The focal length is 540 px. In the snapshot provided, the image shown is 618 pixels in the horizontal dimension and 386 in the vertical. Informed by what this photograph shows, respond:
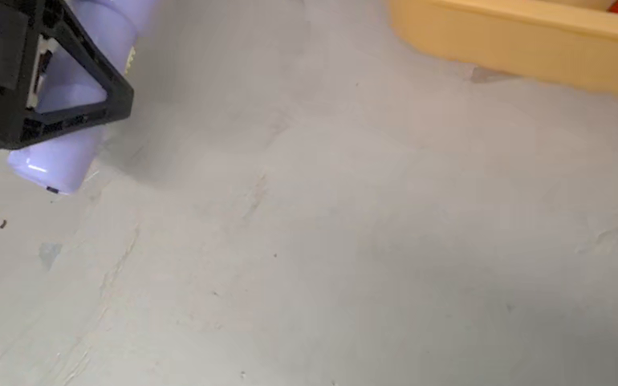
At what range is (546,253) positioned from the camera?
0.907 feet

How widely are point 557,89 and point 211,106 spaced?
19.2cm

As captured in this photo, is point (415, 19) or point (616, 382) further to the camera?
point (415, 19)

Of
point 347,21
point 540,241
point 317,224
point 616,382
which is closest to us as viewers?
point 616,382

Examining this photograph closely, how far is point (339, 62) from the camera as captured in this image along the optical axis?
337mm

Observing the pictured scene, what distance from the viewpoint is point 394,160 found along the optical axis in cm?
30.7

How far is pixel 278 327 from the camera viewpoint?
0.282 meters

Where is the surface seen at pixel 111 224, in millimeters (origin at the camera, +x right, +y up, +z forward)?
(-124, -18, 322)

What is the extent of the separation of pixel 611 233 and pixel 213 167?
0.203m

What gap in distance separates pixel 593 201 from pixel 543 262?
0.037 meters

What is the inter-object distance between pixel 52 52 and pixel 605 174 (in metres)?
0.269

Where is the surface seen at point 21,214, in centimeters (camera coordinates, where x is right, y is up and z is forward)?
(-19.4, -1.3, 33.6)

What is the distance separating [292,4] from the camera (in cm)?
36.2

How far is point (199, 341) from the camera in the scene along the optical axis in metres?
0.285

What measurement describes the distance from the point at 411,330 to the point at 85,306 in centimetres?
18.3

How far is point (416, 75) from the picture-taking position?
0.325 meters

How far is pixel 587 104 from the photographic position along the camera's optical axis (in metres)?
0.301

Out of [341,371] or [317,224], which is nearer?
[341,371]

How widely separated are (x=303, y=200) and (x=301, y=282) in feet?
0.143

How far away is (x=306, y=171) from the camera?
1.027ft

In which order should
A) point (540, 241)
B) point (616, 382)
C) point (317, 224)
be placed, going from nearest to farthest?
point (616, 382), point (540, 241), point (317, 224)

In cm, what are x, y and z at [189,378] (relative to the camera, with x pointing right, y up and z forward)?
(-6.4, -9.1, 27.9)
